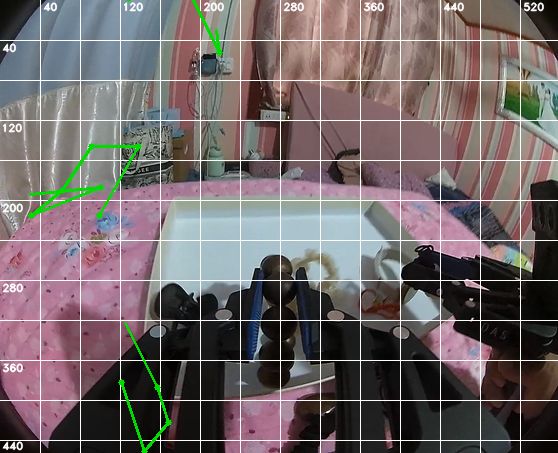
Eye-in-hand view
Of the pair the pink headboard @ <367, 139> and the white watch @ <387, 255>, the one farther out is the pink headboard.
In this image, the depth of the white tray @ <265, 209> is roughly 31 centimeters.
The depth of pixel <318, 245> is 28 centimeters.
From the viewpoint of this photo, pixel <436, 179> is 149 centimeters away.
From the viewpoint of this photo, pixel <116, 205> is 27 centimeters away.
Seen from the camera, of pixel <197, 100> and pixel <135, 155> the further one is pixel <197, 100>.
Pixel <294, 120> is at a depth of 107 centimeters.
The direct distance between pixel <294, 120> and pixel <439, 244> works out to 99 centimeters.
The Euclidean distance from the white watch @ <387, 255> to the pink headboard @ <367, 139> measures 124 centimeters.
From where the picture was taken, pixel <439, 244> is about 31 centimeters away.
